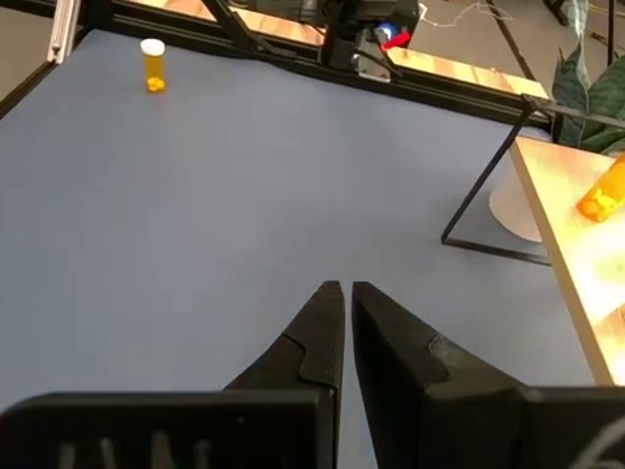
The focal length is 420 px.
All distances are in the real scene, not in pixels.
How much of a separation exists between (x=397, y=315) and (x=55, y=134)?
50.2 centimetres

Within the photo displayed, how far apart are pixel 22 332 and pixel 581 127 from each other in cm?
52.1

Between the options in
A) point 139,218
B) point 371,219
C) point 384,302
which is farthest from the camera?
point 371,219

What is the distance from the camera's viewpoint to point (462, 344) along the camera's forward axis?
0.393 m

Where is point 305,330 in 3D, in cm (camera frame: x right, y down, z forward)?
(-0.1, 1.7, 7.7)

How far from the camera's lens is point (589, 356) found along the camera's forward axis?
0.240 m

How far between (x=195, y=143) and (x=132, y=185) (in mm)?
97

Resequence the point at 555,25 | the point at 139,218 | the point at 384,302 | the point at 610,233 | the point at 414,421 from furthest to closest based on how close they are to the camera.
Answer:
the point at 555,25 → the point at 139,218 → the point at 610,233 → the point at 384,302 → the point at 414,421

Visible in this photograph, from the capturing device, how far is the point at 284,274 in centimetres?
40.5

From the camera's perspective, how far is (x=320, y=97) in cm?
62.3

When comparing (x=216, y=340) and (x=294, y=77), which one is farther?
(x=294, y=77)

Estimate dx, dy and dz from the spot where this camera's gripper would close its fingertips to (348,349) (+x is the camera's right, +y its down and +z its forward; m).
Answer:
(0.020, 0.081, 0.255)

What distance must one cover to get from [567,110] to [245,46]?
0.469 m

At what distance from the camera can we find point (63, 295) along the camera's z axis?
347mm

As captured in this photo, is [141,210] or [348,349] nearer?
[348,349]

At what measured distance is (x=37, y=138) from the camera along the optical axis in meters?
0.455

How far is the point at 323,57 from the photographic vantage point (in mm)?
650

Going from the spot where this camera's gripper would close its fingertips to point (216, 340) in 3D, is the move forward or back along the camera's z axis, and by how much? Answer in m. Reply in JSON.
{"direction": "forward", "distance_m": 0.239}

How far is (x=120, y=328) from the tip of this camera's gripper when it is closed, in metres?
0.288

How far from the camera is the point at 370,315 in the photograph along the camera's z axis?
8.4cm

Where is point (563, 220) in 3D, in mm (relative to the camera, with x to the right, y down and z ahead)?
(180, -10, 301)

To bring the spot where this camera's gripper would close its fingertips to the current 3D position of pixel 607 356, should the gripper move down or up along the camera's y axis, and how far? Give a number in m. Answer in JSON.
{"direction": "down", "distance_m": 0.049}

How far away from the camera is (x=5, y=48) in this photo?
1802 millimetres

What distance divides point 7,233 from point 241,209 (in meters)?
0.211

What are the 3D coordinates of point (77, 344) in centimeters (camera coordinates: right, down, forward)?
(-18.0, 8.4, 32.3)

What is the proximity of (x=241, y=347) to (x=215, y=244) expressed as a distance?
11.0 cm

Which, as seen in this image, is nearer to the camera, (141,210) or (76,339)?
(76,339)
